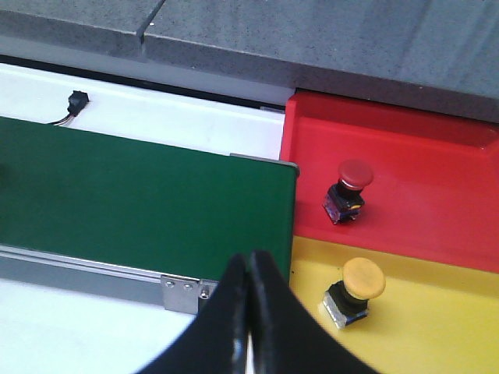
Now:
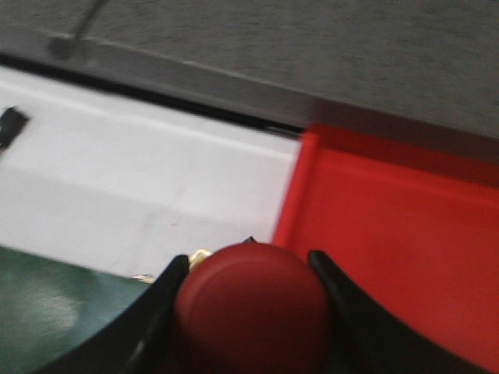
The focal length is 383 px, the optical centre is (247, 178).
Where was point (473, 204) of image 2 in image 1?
[402, 142]
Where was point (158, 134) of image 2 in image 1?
[184, 109]
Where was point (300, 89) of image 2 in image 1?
[285, 58]
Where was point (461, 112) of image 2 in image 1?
[380, 69]
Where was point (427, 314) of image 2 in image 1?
[385, 199]
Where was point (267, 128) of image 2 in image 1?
[260, 108]
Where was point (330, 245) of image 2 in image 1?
[313, 165]
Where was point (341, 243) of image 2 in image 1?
[320, 164]
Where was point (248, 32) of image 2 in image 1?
[248, 34]
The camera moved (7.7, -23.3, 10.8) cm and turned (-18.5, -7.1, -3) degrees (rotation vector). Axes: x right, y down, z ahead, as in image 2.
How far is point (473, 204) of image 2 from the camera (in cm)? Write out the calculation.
Same point in image 1: (402, 142)
Lens distortion: small
Corrected for the turn = (402, 142) rotated by (18.5, 7.1, 3) degrees = (483, 13)
Parallax in y = 13 - 204 = -191 px
Pixels from centre = 13 - 178 = -165 px
Depth = (focal length * move down - pixels from centre * move ahead) / parallax = (383 * (-23.3) - (-165) * 10.8) / (-191) = (-8923.9 - (-1782)) / (-191) = -7141.9 / (-191) = 37.4 cm
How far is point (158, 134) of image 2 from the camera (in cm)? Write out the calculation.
Same point in image 1: (184, 109)
Lens distortion: small
Corrected for the turn = (184, 109) rotated by (18.5, 7.1, 3) degrees = (235, -32)
Parallax in y = -32 - 134 = -166 px
Pixels from centre = -32 - 178 = -210 px
Depth = (focal length * move down - pixels from centre * move ahead) / parallax = (383 * (-23.3) - (-210) * 10.8) / (-166) = (-8923.9 - (-2268)) / (-166) = -6655.9 / (-166) = 40.1 cm
